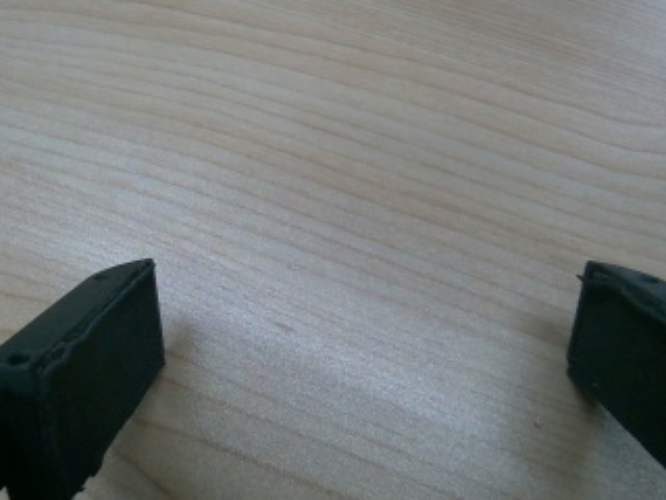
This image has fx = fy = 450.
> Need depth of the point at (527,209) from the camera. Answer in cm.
11.8 cm
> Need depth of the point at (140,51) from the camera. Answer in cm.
14.1 cm
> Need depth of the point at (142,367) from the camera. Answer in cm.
7.7 cm
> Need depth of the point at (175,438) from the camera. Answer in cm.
9.3 cm
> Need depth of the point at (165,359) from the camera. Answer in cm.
9.9 cm
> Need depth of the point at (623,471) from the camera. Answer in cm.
9.1 cm
